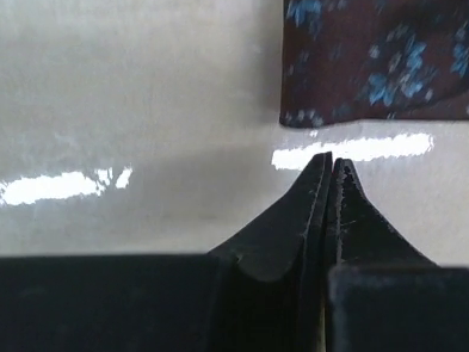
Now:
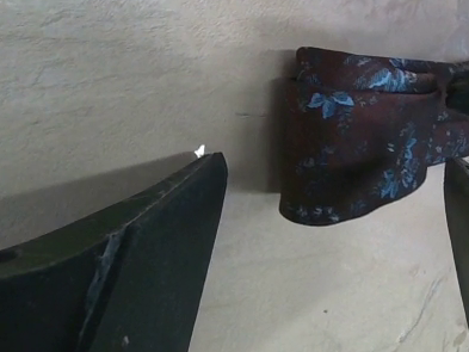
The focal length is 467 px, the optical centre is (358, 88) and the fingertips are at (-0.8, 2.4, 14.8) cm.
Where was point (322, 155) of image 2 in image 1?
[299, 62]
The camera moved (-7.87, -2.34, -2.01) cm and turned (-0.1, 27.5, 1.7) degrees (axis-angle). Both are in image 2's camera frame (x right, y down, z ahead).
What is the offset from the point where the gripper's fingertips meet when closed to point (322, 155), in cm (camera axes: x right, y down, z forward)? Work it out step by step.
Match in image 1: (299, 62)
Lens distortion: small
Corrected for the turn = (299, 62) rotated by (0.1, -27.5, -1.7) degrees = (34, 62)
Shift in x = 34 - 322 = -288 px
Pixels from centre = 34 - 358 = -324 px
Depth = (focal length * move right - pixels from centre * move ahead) / shift = (467 * (-7.87) - (-324) * (-2.01)) / (-288) = (-3675.29 - 651.24) / (-288) = -4326.53 / (-288) = 15.0 cm
Right of the camera = (x - centre x) * depth / focal length = (322 - 358) * 15.0 / 467 = -1.2 cm
Down from the camera = (y - centre y) * depth / focal length = (155 - 88) * 15.0 / 467 = 2.2 cm
Offset = (right, down, depth) - fingertips = (-1.2, 2.2, 15.0) - (-0.8, 2.4, 14.8) = (-0.4, -0.2, 0.2) cm
Is that point where the fingertips would close? yes
